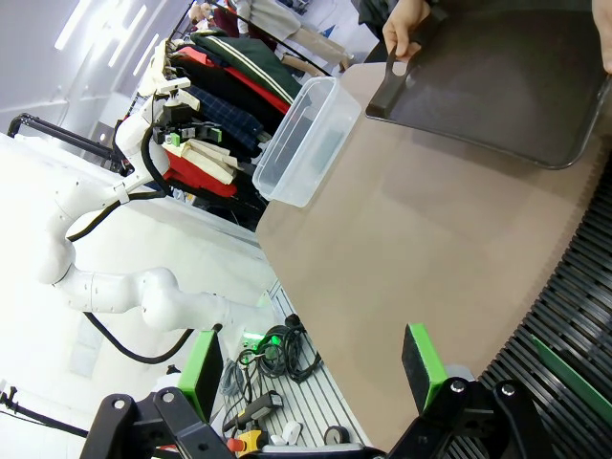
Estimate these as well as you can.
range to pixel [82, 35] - 102.9 in.
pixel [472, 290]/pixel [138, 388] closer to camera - Pixel [472, 290].
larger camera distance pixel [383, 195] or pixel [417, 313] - Pixel [383, 195].
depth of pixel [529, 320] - 12.0 in.
